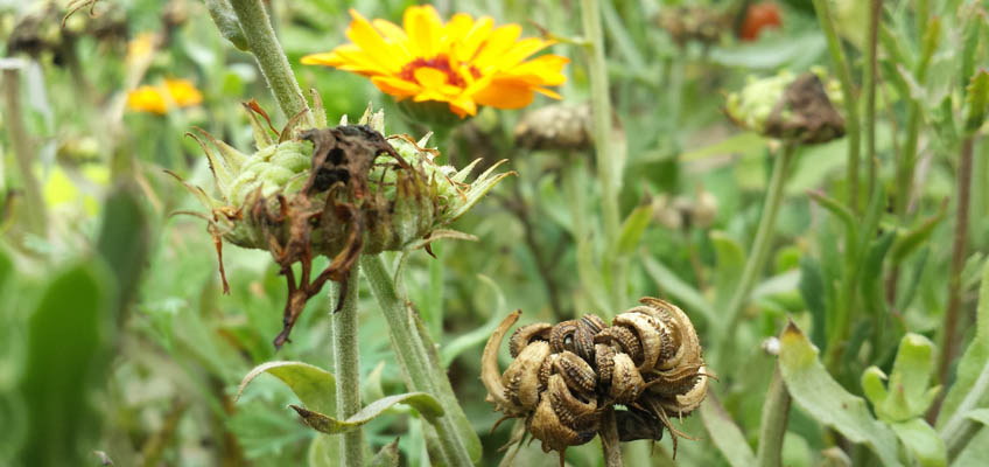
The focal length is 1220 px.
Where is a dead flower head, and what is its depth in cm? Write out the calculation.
Location: (331, 197)
Edge pixels: (173, 174), (506, 174)
Size in pixels = 506 - 173 = 333 px
Real size ~ 3.6 cm
Depth = focal length * real size / size in pixels = 1220 * 3.6 / 333 = 13.2 cm
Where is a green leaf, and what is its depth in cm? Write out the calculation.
Location: (371, 412)
Edge pixels: (303, 422), (439, 403)
Size in pixels = sqrt((439 - 303)**2 + (422 - 403)**2) = 137 px
Real size ~ 1.6 cm
Depth = focal length * real size / size in pixels = 1220 * 1.6 / 137 = 14.2 cm
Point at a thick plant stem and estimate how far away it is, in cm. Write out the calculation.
Location: (956, 260)
Edge pixels: (945, 382), (970, 137)
Size in pixels = sqrt((970 - 945)**2 + (382 - 137)**2) = 246 px
Real size ~ 4.2 cm
Depth = focal length * real size / size in pixels = 1220 * 4.2 / 246 = 20.8 cm
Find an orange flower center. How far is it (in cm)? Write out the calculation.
Location: (439, 67)
Edge pixels: (402, 67), (479, 74)
Size in pixels = sqrt((479 - 402)**2 + (74 - 67)**2) = 77 px
Real size ~ 1.1 cm
Depth = focal length * real size / size in pixels = 1220 * 1.1 / 77 = 17.4 cm
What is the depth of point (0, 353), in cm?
9.9
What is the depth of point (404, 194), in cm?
13.2
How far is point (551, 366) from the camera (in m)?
0.14
